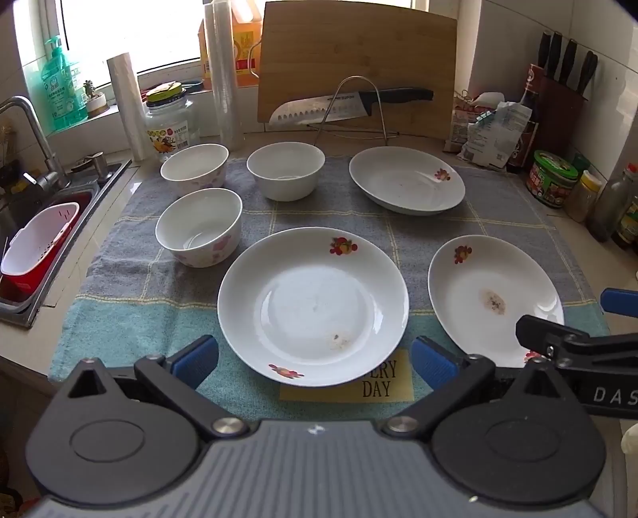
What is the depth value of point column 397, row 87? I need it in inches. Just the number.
16.9
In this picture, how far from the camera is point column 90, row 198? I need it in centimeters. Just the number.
47.1
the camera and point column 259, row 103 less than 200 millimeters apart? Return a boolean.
False
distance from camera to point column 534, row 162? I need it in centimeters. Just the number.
44.5
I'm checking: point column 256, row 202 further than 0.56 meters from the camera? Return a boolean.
False
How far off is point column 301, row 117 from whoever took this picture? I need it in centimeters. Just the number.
48.6
